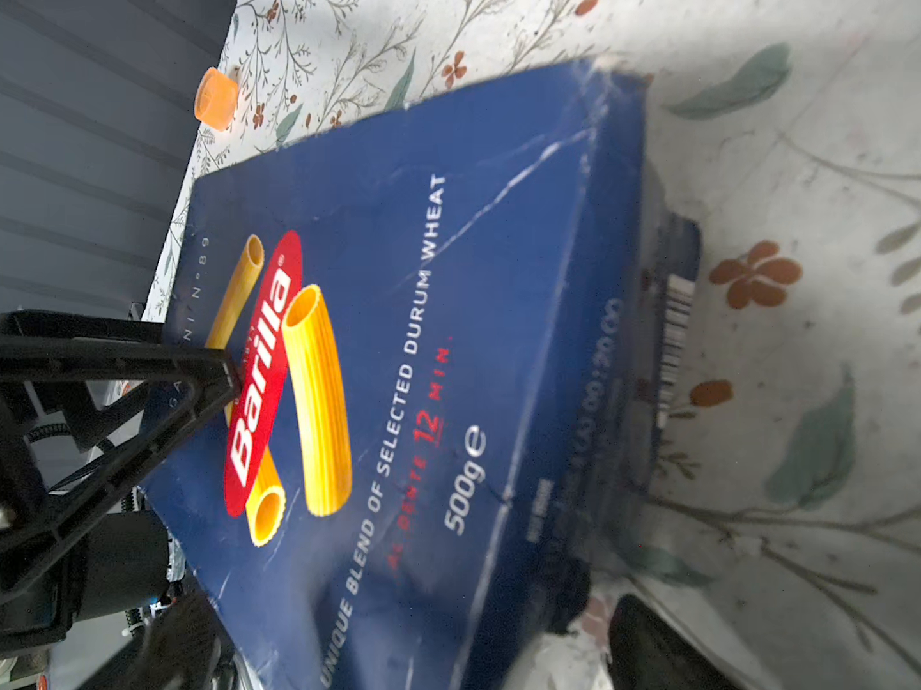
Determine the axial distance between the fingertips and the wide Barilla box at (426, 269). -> 3.0 cm.
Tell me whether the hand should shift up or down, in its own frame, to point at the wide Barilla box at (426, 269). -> Up.
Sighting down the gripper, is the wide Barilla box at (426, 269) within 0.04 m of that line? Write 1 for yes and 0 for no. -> 0
